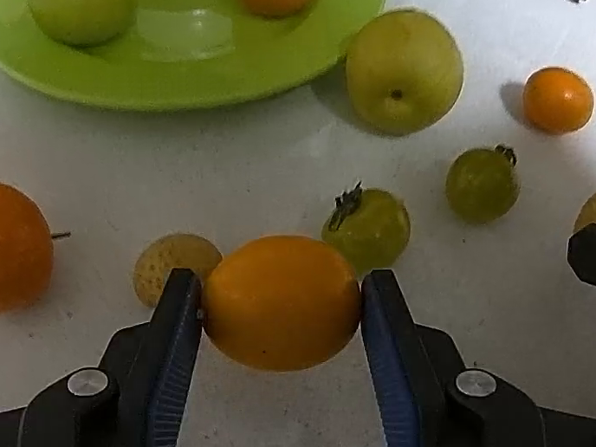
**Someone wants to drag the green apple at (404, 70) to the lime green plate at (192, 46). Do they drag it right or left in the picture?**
left

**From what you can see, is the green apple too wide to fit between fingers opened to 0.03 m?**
Yes.

